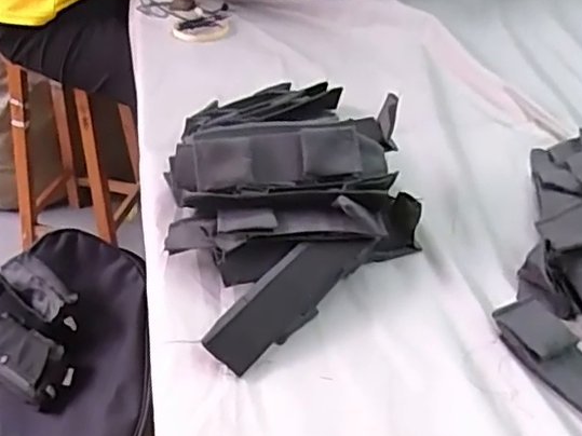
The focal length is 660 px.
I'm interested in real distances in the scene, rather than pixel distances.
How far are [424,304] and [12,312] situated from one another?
2.205 ft

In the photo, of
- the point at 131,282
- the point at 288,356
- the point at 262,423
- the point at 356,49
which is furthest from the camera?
the point at 131,282

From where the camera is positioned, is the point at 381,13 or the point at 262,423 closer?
the point at 262,423

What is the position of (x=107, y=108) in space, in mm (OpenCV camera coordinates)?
(-450, -269, 1565)

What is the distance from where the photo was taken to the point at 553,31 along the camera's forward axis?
1.146 m

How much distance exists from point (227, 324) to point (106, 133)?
121.9cm

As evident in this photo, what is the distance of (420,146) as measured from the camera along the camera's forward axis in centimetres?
82.5

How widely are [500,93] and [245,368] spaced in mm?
565

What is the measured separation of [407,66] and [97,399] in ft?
2.083

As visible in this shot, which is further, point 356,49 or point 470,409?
point 356,49

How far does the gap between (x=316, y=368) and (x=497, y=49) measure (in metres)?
0.748

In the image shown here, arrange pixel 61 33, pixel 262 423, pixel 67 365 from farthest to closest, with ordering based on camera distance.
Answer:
pixel 61 33
pixel 67 365
pixel 262 423

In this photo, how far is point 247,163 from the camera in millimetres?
589

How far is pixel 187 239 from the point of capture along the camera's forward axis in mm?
589

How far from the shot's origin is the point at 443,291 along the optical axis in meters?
0.594

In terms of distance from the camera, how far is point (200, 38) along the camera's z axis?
1.048m

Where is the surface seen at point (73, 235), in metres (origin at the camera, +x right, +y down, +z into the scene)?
(-0.377, 0.031, 1.107)

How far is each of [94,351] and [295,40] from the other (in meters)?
0.570

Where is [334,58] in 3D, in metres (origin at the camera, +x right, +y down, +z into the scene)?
(0.064, -0.243, 1.009)

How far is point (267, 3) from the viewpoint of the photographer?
1147 millimetres

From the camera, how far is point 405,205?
63.1cm

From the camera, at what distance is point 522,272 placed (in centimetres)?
61.7
